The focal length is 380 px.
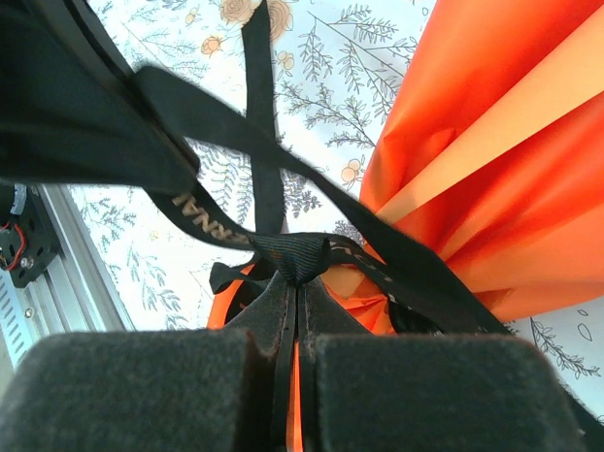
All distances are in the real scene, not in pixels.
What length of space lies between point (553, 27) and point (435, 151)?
6.8 cm

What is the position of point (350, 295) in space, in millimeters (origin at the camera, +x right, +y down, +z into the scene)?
(25, 35, 195)

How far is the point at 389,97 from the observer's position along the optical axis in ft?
0.82

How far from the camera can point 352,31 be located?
27.1 cm

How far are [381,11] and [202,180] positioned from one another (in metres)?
0.18

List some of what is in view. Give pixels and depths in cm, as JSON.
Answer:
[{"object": "paper", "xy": [496, 185], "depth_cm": 17.0}]

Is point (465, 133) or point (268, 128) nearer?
point (465, 133)

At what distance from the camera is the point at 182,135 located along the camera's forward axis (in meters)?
0.16

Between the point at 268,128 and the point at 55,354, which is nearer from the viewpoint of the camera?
the point at 55,354

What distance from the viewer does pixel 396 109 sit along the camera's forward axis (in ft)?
0.56

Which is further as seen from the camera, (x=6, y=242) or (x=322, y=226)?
(x=6, y=242)

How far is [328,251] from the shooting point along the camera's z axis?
0.376 feet

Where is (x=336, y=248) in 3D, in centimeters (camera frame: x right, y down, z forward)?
(1.7, 1.1, 18.8)

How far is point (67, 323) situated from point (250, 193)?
23.2cm

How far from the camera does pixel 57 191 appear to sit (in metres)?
0.40

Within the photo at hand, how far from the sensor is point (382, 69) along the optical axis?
10.07 inches

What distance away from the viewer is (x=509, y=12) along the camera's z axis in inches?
5.92

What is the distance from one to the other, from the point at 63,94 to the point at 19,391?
13.9cm
